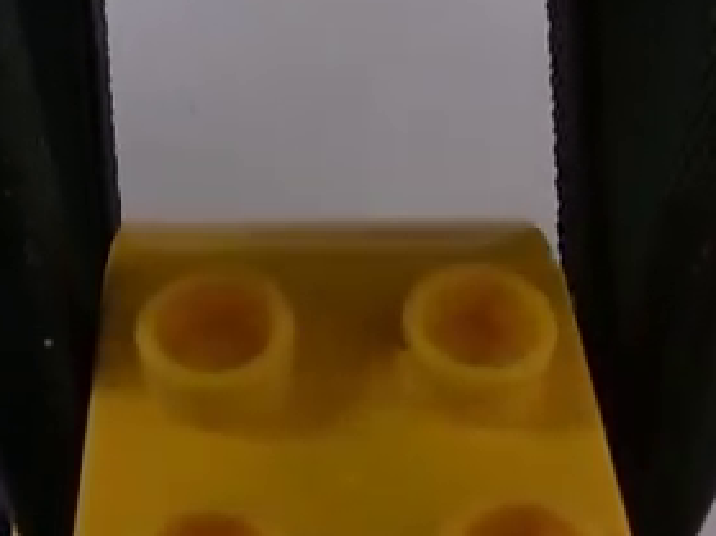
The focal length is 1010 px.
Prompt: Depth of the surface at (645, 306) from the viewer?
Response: 0.079 meters.

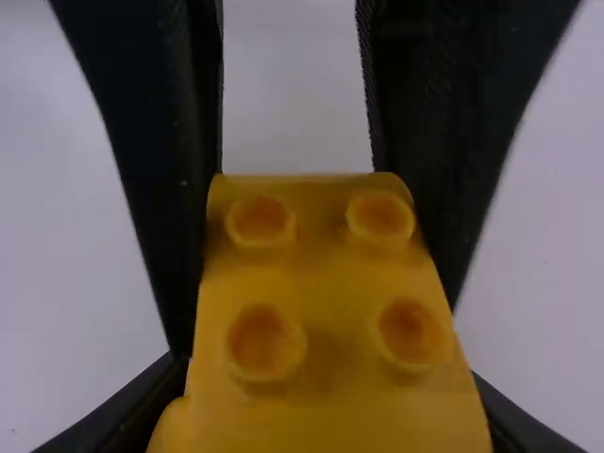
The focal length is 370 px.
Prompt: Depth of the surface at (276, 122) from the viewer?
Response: 0.170 meters.

